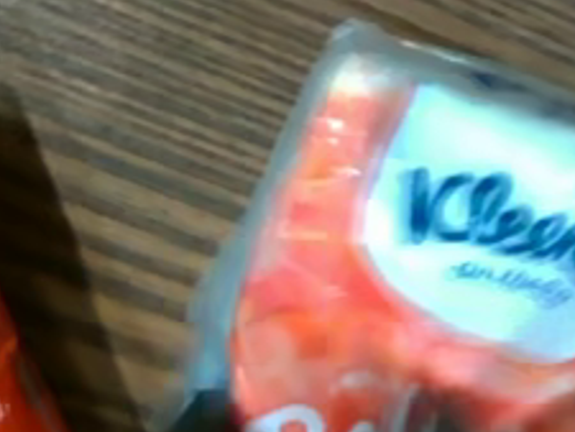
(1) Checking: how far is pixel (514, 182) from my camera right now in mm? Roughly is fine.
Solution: Roughly 76 mm.
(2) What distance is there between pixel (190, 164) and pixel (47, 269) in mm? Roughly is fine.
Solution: Roughly 24 mm.
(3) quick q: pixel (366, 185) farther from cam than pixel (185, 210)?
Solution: No.
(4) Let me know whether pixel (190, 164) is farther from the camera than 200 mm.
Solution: No.
